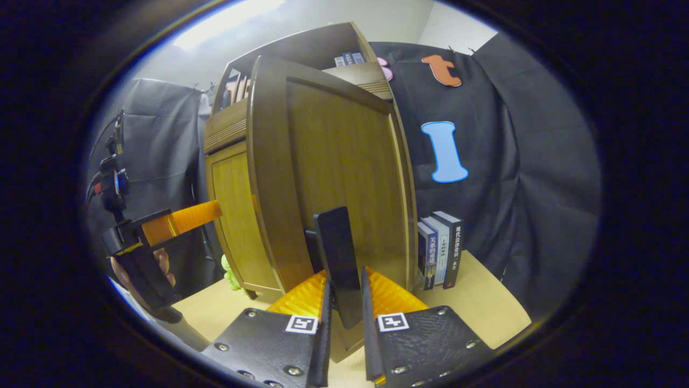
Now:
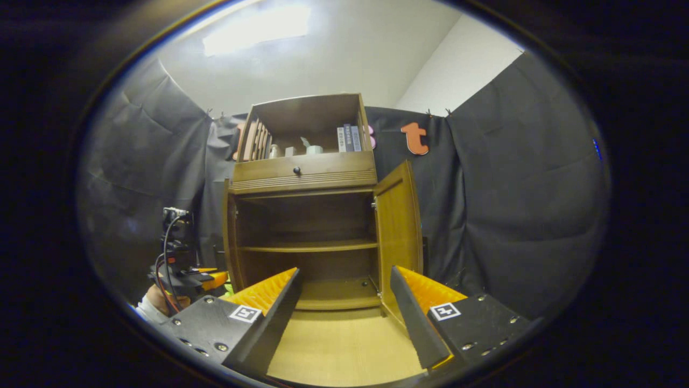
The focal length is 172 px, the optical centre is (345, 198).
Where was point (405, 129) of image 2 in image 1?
[426, 60]
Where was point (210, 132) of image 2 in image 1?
[201, 103]
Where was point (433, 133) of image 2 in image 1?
[462, 67]
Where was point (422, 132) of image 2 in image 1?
[448, 64]
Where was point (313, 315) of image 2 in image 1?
hidden
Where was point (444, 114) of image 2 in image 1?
[469, 52]
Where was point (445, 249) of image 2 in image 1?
[495, 208]
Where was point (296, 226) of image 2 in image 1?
hidden
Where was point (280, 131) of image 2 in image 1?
hidden
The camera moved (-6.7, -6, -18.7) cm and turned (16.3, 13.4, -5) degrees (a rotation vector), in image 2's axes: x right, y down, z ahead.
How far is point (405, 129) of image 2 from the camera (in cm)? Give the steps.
In image 1: (426, 60)
Lens distortion: too large to triangulate
Estimated depth ≈ 89.3 cm
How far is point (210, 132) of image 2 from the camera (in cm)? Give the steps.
In image 1: (201, 103)
Lens distortion: too large to triangulate
Estimated depth ≈ 68.8 cm
